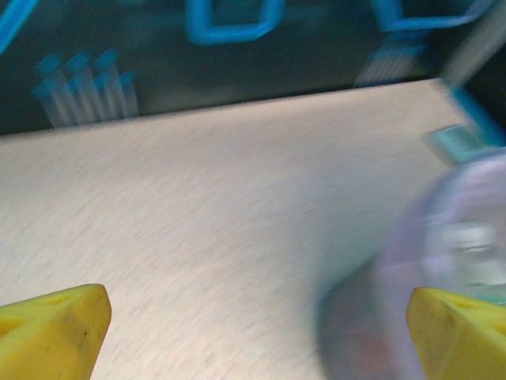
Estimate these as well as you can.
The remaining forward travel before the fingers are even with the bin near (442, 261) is 9.2 centimetres.
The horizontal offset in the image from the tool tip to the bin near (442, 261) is 12.1 centimetres right.
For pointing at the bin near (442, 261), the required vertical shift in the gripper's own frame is down.
